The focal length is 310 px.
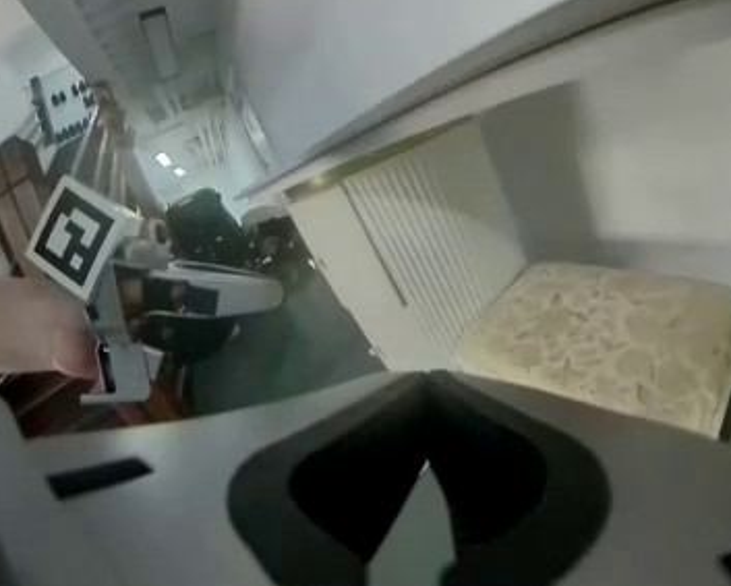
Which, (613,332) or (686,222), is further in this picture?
(686,222)

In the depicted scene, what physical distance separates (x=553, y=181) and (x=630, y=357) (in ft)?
1.764

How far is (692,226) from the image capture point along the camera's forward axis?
41.9 centimetres

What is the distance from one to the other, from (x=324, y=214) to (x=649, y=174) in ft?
2.106

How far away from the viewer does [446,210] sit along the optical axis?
45.5cm

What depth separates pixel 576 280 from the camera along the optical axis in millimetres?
429

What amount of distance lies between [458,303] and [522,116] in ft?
1.590

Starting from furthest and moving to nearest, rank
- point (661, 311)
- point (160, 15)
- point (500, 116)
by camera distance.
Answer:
1. point (160, 15)
2. point (500, 116)
3. point (661, 311)

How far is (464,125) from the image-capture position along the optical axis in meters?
0.440

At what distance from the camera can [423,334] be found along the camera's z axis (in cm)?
55.1

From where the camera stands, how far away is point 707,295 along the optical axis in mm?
262

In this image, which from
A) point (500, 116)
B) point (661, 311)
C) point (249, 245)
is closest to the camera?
point (661, 311)

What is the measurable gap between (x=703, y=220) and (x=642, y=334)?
39.3 cm

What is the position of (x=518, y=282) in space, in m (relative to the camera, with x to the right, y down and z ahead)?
(0.269, -0.010, 0.515)

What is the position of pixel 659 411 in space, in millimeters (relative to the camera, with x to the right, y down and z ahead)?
(272, 134, 226)

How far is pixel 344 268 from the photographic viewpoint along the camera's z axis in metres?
0.551

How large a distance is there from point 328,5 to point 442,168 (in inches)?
44.34

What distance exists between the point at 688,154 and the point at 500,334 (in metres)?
0.489

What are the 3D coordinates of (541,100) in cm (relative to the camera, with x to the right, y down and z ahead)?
(38.6, -41.6, 53.0)

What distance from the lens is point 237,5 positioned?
1734 millimetres

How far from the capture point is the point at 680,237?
18.00 inches

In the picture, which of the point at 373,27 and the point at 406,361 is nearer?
the point at 406,361

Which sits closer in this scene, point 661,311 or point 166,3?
point 661,311
